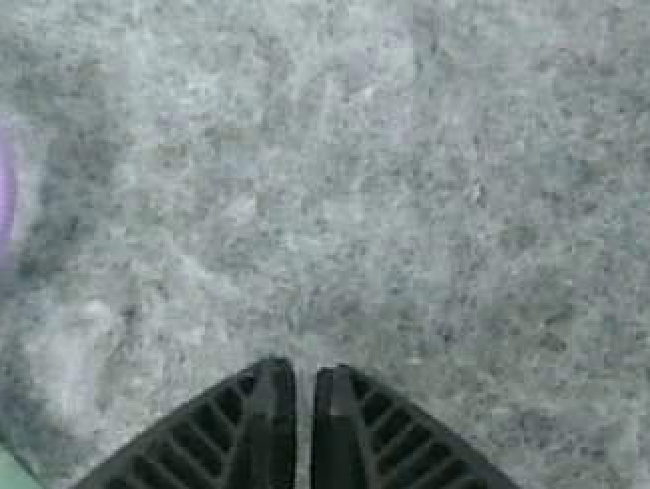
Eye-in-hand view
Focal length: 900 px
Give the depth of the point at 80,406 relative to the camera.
13.9 centimeters
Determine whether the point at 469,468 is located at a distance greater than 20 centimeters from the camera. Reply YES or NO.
NO
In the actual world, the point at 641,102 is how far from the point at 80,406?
10.2 centimeters
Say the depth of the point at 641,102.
14.6 centimeters
